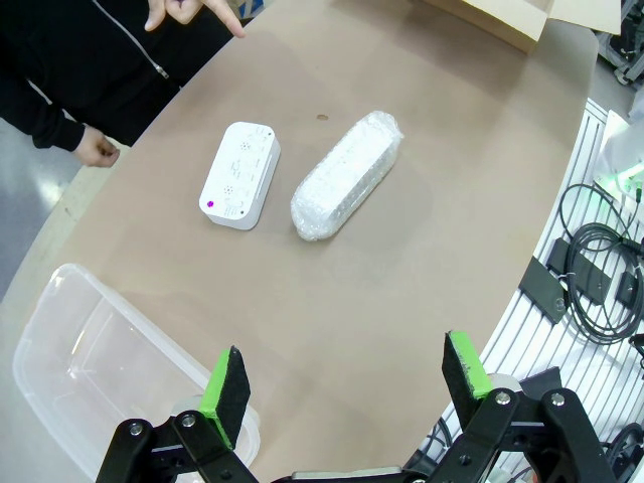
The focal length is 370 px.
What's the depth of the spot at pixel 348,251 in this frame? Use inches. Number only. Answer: 18.2
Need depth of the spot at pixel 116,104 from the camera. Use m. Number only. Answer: 0.600
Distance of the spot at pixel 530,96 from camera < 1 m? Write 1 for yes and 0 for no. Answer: 1
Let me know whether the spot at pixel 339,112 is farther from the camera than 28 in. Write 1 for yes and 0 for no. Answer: 0
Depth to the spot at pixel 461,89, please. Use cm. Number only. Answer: 51.0
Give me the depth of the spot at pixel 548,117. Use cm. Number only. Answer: 49.1
